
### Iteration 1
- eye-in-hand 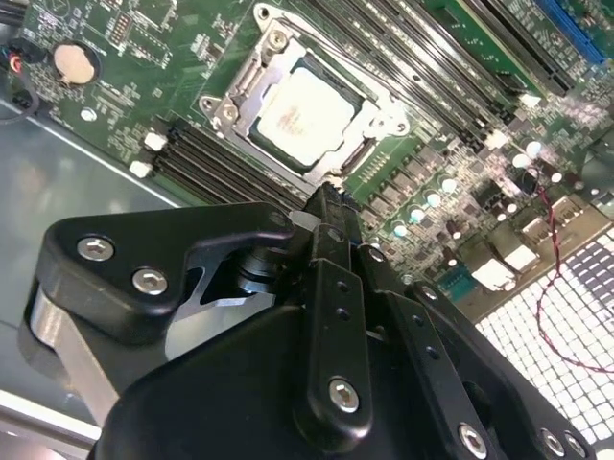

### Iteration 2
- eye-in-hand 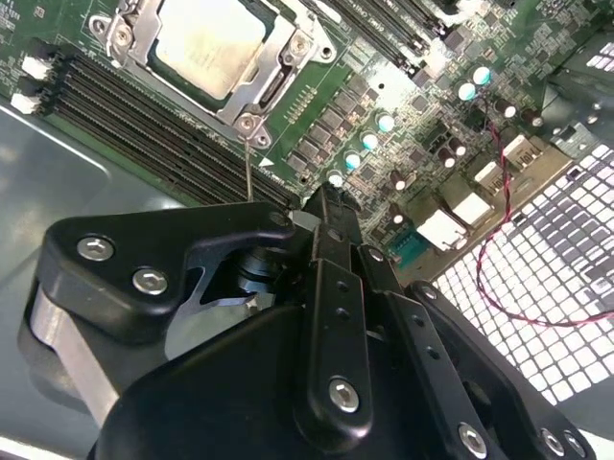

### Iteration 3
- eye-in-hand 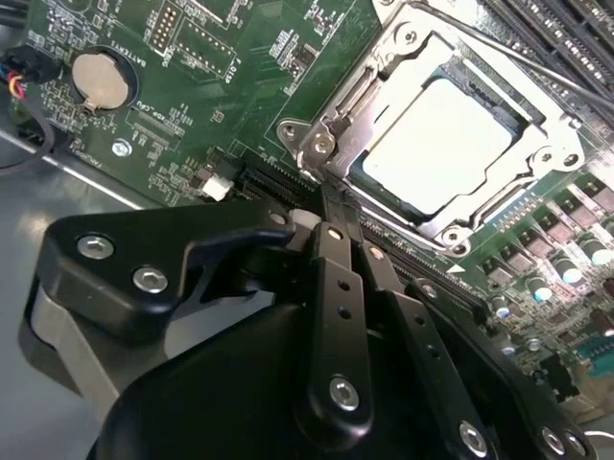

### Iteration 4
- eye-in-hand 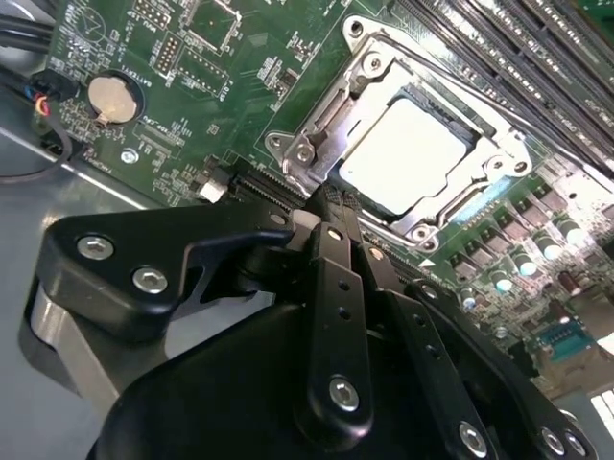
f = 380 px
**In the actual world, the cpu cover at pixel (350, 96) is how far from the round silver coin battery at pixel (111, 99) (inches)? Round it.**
Approximately 4 in

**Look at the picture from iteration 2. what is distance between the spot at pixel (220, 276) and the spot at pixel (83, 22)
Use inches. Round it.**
Approximately 6 in

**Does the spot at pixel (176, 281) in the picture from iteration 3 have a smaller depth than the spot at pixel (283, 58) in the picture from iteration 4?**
Yes

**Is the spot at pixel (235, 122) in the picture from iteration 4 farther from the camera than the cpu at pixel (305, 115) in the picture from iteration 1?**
No

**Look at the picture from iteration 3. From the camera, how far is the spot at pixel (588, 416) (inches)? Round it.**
Approximately 8 in

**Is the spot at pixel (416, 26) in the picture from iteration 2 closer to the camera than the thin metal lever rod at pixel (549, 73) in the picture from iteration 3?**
No

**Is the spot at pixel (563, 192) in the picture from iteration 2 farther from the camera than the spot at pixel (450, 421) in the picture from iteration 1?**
Yes

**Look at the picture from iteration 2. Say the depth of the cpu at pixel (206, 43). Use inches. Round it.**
Approximately 7 in

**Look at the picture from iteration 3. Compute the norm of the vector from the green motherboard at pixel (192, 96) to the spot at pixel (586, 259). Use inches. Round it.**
Approximately 7 in

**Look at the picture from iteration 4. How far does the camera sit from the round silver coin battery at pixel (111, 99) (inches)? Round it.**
Approximately 6 in

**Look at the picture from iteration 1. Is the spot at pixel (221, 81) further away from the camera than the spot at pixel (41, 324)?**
Yes

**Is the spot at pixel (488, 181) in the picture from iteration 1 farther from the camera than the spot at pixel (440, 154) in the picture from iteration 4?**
Yes

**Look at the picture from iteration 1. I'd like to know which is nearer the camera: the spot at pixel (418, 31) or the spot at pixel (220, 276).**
The spot at pixel (220, 276)

